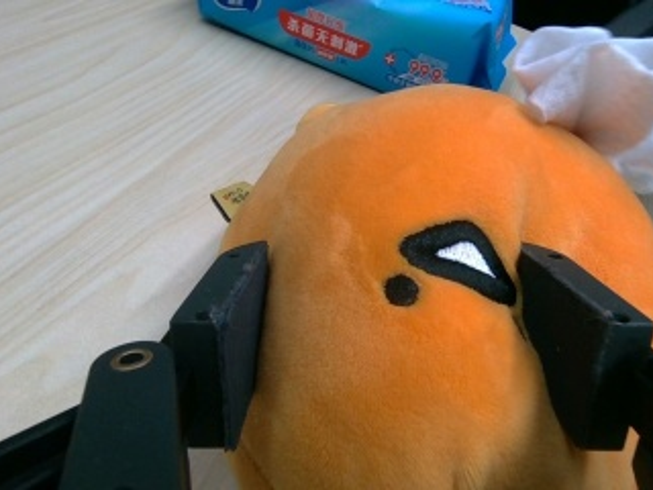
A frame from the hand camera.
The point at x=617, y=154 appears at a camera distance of 4.7 inches.
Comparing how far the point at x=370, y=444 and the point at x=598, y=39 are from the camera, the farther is the point at x=598, y=39.
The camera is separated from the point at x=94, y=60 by 9.9 inches.
